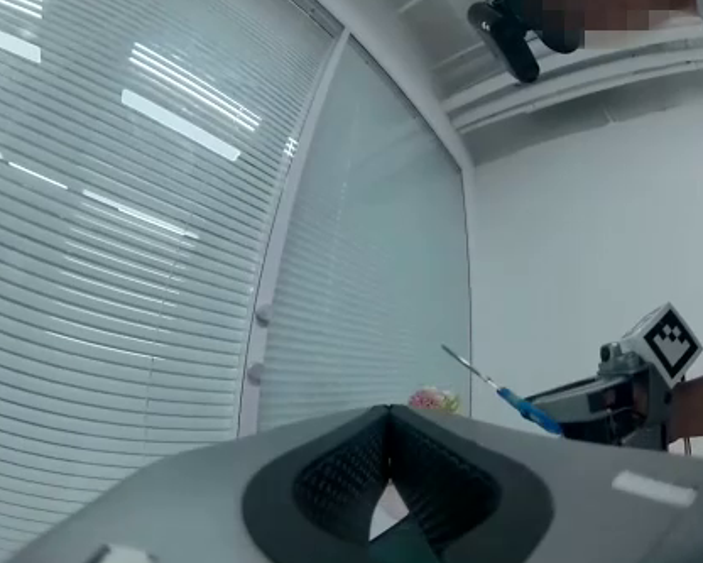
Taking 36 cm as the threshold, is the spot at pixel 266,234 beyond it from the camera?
yes
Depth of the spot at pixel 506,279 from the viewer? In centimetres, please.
129.9 cm
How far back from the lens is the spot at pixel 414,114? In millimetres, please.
1178 mm
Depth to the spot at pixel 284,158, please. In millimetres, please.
590 mm
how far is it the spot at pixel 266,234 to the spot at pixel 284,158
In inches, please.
8.1 in
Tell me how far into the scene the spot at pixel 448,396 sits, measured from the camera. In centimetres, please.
48.7 cm
